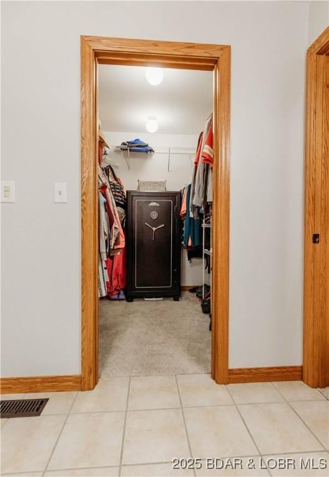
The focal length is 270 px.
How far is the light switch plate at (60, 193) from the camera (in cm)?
157.5
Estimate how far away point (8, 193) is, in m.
1.554
